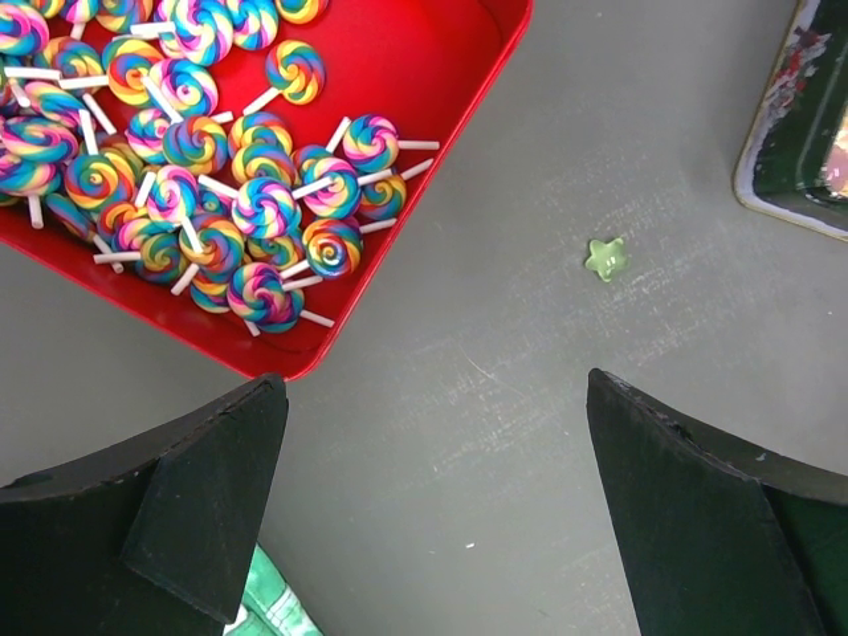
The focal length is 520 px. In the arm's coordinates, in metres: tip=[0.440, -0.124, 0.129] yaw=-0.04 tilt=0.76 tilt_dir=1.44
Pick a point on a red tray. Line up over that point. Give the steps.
Red tray: at (416, 62)
Where the gripper would land: (418, 331)
Offset right in the image ~ 0.001 m
Offset up in the image ~ 0.124 m
Image right, in the arm's axes = (cos(yaw), sin(yaw)) = (cos(-0.04), sin(-0.04)) = (0.999, -0.040)
Image up, in the arm's axes = (-sin(yaw), cos(yaw)) = (0.040, 0.999)
Move = offset right * image right + offset up * image up = 0.001 * (0.999, -0.040) + 0.124 * (0.040, 0.999) = (0.006, 0.124) m
New position = tip + move = (0.440, -0.124) + (0.006, 0.124) = (0.446, 0.000) m
Length of the move = sqrt(0.006**2 + 0.124**2) = 0.124 m
Lined up to begin with (within 0.02 m)? 0.124 >= 0.02, so no
